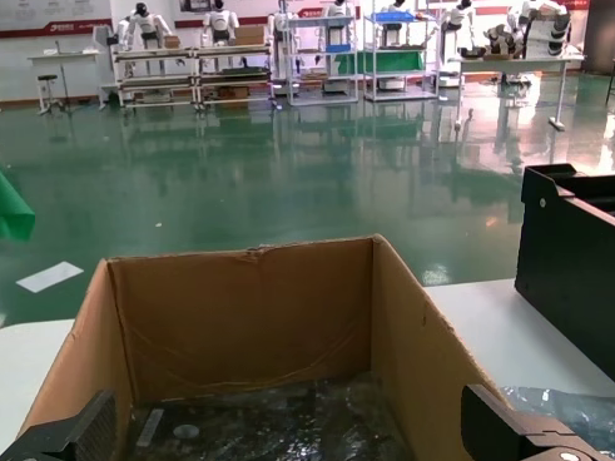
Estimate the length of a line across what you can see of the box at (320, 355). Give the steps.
Physical span: about 25.6 cm
Opposite edges: (70, 334), (481, 370)
Span in pixels = sqrt((481 - 70)^2 + (370 - 334)^2) = 413 px
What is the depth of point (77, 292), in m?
2.167
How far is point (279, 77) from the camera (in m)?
6.111
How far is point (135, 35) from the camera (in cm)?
573.9
